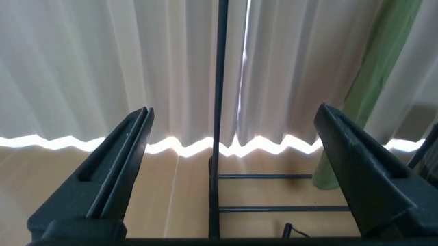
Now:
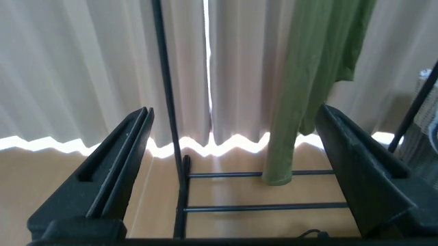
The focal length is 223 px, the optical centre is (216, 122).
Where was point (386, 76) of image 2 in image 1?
[409, 85]
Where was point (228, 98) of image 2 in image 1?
[257, 101]
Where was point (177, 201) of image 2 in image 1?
[208, 202]
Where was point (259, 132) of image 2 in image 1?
[283, 134]
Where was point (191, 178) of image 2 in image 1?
[219, 178]
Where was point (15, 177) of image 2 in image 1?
[40, 173]
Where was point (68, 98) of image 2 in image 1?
[96, 95]
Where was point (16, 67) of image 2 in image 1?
[49, 63]
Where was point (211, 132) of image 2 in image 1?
[236, 133]
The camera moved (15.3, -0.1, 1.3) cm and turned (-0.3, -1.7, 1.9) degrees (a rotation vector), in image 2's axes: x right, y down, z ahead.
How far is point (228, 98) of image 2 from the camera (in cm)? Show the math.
Same point in image 1: (257, 101)
Lens distortion: small
With the camera's turn undone = (257, 101) rotated by (0.3, 1.7, -1.9) degrees = (263, 98)
Disparity in x = 263 - 228 = 35 px
Pixels from centre = 263 - 216 = 47 px
Depth = (focal length × move right - pixels from centre × move ahead) / disparity = (223 × 15.3 - 47 × 1.3) / 35 = (3411.9 - 61.1) / 35 = 3350.8 / 35 = 95.7 cm
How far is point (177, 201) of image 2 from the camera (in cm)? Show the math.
Same point in image 1: (208, 202)
Lens distortion: small
With the camera's turn undone = (208, 202) rotated by (0.3, 1.7, -1.9) degrees = (217, 201)
Disparity in x = 217 - 177 = 40 px
Pixels from centre = 217 - 216 = 1 px
Depth = (focal length × move right - pixels from centre × move ahead) / disparity = (223 × 15.3 - 1 × 1.3) / 40 = (3411.9 - 1.3) / 40 = 3410.6 / 40 = 85.3 cm
